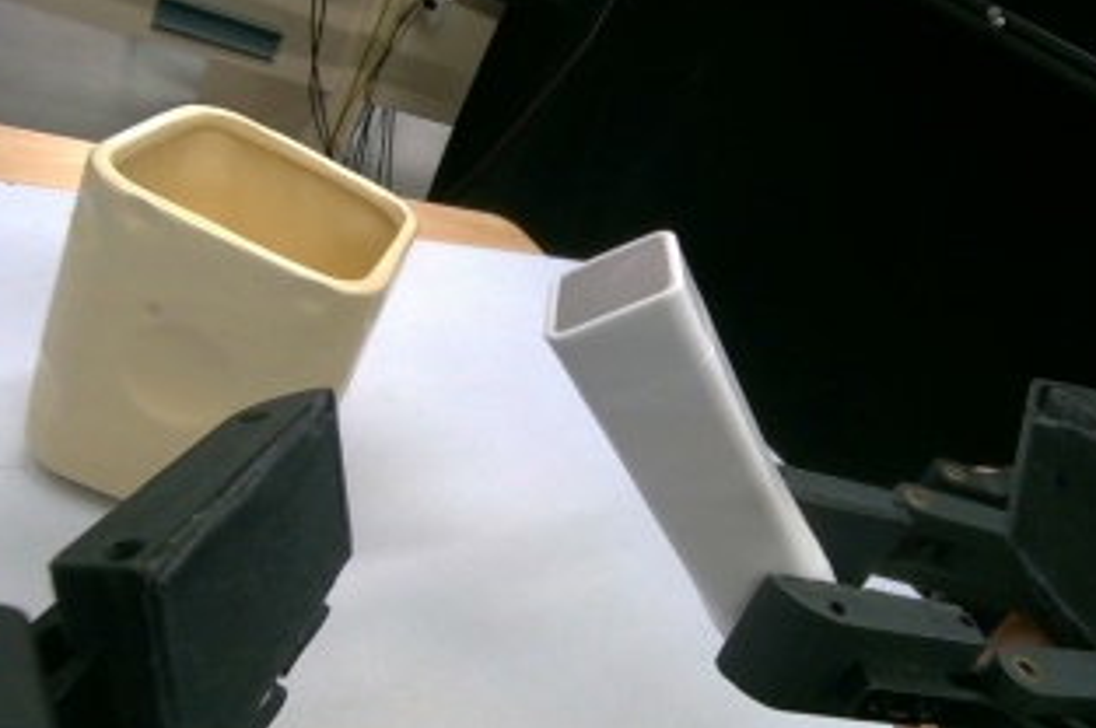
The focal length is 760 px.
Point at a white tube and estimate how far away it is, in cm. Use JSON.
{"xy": [632, 337], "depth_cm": 10.1}
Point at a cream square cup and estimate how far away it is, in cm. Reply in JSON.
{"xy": [236, 250], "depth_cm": 19.6}
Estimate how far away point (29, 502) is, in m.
0.230
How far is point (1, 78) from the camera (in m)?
1.573
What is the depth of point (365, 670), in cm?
24.4
